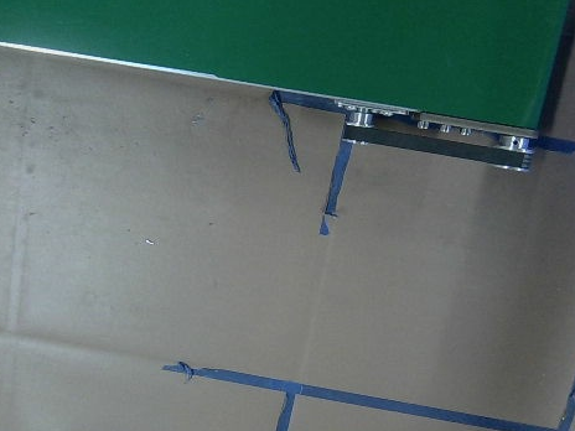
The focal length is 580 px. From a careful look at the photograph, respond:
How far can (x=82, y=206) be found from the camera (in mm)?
461

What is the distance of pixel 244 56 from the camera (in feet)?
1.234

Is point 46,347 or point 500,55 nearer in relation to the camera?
point 500,55

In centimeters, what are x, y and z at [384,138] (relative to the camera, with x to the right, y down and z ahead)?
(6.7, -5.3, 40.7)

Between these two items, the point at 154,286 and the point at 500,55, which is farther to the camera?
the point at 154,286

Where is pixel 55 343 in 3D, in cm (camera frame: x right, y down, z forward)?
(-20.0, 11.0, 48.0)

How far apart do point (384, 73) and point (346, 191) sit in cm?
11.2

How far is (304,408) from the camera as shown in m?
0.495

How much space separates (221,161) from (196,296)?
11.5cm

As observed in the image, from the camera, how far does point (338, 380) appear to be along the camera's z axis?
19.35 inches

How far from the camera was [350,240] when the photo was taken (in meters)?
0.471

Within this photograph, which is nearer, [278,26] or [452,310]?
[278,26]

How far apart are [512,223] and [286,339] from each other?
0.205 m

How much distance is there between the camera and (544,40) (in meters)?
0.381

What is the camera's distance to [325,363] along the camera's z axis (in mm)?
489

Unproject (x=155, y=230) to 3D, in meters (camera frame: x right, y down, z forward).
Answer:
(-0.108, 0.013, 0.466)

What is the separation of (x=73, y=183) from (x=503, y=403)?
1.330 ft

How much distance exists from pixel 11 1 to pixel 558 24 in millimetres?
348

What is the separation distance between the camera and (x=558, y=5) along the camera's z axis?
37.8 centimetres

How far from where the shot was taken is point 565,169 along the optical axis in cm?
46.5

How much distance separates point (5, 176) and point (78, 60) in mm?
111
